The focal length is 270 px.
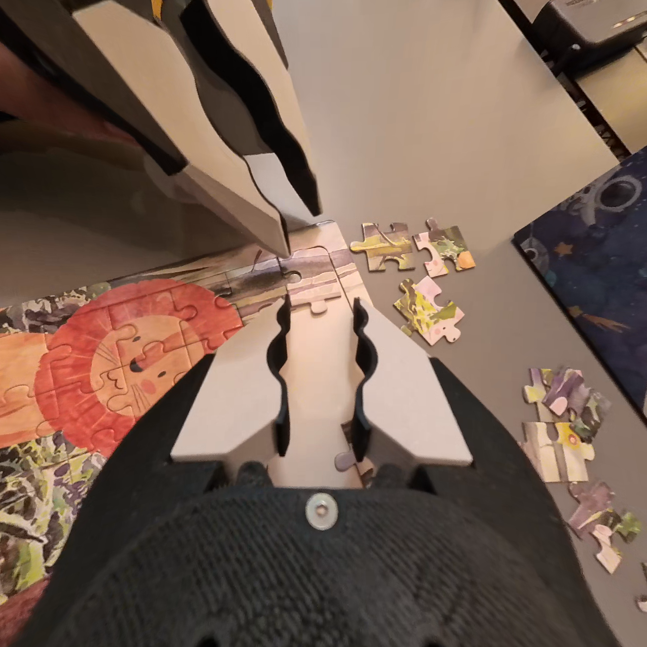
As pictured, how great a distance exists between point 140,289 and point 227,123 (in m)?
0.099

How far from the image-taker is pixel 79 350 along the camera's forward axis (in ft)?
0.454

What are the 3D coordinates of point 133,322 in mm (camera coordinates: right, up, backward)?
(-101, 0, -145)

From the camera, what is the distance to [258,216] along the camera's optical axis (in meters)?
0.124

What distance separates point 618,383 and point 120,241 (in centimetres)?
31.5

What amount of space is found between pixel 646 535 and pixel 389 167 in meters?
0.266

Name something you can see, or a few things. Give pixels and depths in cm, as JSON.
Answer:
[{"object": "partly assembled cardboard jigsaw puzzle", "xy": [147, 336], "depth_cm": 14.4}, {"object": "grey bench", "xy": [437, 122], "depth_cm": 20.9}]

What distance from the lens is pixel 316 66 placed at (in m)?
0.208

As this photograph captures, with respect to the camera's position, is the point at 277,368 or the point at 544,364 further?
the point at 544,364

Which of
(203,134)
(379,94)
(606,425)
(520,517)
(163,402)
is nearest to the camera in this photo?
(520,517)

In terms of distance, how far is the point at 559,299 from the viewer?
0.585 feet

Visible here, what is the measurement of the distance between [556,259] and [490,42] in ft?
0.721

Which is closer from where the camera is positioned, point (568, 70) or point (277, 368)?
point (277, 368)

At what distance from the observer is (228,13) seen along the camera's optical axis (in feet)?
0.339

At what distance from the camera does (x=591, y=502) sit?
0.494ft

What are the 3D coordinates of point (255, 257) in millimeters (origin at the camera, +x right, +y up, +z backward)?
(-41, 40, -163)

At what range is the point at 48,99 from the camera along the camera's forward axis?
0.092 meters

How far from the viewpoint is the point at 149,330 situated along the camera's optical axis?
145 millimetres
